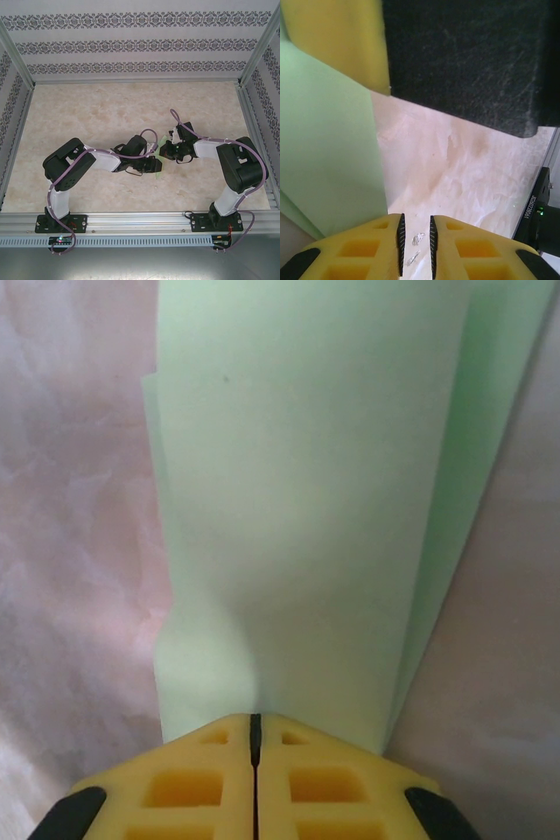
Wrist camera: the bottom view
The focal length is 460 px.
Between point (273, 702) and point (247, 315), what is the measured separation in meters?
0.070

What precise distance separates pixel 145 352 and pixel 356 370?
4.9 cm

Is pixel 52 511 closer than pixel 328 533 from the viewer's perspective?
No

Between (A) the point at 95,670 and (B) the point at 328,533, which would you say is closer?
(B) the point at 328,533

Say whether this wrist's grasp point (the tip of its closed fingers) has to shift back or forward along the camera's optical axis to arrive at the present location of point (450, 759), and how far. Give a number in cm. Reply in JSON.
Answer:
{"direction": "back", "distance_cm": 2.2}

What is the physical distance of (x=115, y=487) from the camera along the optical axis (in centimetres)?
10.8

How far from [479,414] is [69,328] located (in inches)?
3.78

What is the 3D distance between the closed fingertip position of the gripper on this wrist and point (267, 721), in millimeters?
11

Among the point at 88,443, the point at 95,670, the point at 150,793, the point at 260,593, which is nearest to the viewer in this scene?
the point at 150,793

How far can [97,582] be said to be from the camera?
12.1cm

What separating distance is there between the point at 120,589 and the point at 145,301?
0.066m

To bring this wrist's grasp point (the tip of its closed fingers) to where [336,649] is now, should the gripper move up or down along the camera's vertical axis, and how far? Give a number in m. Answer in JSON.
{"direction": "up", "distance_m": 0.021}

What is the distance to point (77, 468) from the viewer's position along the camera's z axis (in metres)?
0.116

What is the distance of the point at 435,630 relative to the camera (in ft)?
0.223

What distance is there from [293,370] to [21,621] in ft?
0.447

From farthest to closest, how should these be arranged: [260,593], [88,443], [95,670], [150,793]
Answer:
[95,670], [88,443], [260,593], [150,793]

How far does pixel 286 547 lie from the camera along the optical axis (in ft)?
0.265

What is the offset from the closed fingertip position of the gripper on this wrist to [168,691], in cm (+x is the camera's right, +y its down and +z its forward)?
(-2.3, -0.4, 1.8)

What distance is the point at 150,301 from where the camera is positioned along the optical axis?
8.9cm

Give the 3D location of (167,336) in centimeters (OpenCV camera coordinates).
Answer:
(-2.2, -4.3, 8.7)

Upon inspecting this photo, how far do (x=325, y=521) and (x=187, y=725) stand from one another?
64 millimetres

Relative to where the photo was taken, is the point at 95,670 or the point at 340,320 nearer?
the point at 340,320

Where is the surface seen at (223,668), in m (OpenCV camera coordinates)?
(-0.012, 0.023, 0.097)

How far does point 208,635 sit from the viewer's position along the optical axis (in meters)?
0.098

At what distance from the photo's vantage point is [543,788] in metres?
0.064

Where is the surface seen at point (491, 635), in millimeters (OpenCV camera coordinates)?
(29, 10, 64)

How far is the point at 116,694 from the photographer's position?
0.127m
